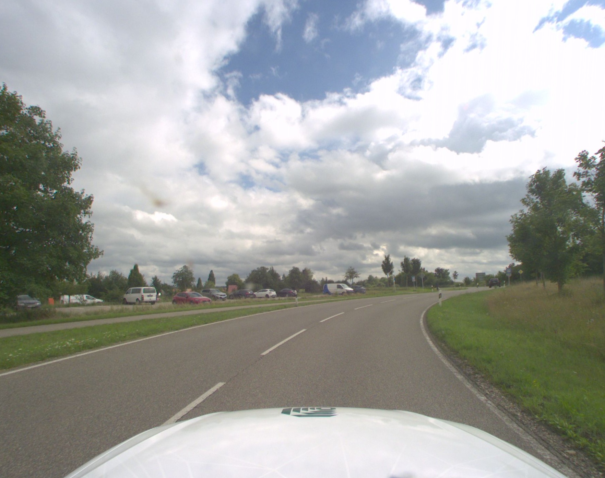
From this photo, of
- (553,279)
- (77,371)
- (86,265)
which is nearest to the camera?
(77,371)

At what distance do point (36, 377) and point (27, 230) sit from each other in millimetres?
14003

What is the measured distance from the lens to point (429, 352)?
277 inches

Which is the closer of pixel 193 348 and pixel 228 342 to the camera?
pixel 193 348

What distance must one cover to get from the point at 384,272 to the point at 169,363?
232ft

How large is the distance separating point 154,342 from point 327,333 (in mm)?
4769

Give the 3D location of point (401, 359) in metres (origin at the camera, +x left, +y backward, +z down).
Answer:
(-1.96, -6.36, 2.37)

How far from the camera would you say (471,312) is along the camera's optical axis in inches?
624

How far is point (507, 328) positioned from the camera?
412 inches

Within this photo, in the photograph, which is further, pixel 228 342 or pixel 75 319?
pixel 75 319

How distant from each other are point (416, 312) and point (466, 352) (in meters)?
9.54

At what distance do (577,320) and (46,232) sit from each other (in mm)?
20997

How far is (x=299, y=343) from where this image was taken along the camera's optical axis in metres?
8.19

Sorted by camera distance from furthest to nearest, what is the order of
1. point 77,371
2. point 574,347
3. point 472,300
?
point 472,300, point 574,347, point 77,371

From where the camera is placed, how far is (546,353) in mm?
6969

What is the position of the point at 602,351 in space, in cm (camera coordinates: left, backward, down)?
(-635, -675, 234)

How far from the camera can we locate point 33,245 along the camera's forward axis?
14.0m

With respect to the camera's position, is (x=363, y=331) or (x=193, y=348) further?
(x=363, y=331)

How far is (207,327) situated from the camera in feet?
35.7

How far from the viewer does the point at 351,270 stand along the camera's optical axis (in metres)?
73.6

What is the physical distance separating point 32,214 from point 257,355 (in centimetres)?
1419

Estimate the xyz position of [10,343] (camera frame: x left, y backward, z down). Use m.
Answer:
(7.95, -8.82, 2.82)

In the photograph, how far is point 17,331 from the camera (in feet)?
36.0
